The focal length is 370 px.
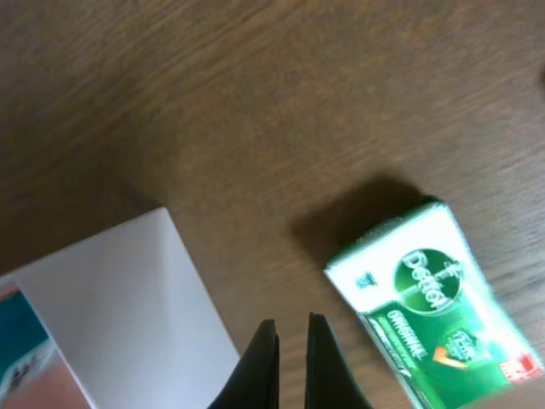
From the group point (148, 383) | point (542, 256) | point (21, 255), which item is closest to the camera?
point (148, 383)

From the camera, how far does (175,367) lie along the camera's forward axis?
160 mm

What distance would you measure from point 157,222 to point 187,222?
16 millimetres

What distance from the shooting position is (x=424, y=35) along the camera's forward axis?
0.512 feet

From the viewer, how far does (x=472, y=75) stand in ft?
0.512

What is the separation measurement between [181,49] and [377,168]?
0.359ft

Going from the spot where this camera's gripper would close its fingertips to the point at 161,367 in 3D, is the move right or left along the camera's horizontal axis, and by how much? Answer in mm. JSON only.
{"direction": "left", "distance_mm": 47}

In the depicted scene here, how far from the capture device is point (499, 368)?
15.4cm

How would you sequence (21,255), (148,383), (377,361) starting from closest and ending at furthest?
(148,383)
(377,361)
(21,255)

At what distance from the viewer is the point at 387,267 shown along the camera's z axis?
15.2 cm

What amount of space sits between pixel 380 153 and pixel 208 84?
0.088 metres

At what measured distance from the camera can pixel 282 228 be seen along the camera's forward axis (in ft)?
0.613

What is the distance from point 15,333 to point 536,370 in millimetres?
199

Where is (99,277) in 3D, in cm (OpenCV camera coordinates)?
(-6.5, 2.8, 14.0)

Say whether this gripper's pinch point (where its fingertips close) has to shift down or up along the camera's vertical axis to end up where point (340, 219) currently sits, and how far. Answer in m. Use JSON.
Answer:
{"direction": "up", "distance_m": 0.027}

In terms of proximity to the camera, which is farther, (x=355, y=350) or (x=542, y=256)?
(x=355, y=350)

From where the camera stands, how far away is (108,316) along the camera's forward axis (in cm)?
13.8

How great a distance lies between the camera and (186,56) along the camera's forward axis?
0.176 meters

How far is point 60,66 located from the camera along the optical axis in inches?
7.46

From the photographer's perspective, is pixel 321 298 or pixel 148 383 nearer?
pixel 148 383

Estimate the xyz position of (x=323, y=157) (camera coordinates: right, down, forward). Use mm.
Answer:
(24, -22, 175)

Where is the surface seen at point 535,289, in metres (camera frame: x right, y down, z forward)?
(0.124, 0.040, 0.170)

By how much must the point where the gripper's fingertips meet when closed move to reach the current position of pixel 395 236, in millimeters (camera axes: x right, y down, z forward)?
(49, -21, 56)

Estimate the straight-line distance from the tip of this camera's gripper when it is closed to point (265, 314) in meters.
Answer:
0.107

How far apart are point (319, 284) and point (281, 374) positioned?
59 mm

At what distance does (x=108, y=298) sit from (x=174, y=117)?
91 mm
